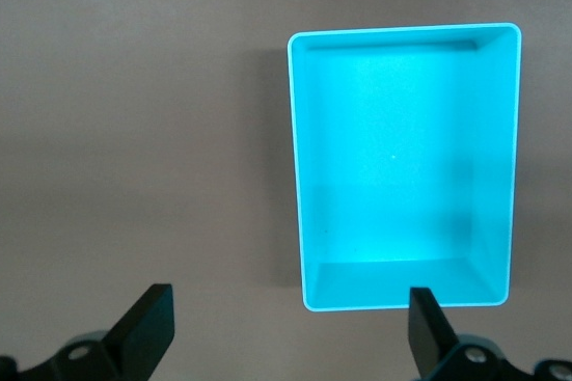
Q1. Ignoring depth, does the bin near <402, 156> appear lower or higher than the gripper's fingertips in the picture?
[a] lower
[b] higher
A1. b

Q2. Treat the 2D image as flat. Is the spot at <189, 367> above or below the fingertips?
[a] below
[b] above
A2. a

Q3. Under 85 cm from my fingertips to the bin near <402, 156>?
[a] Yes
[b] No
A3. a

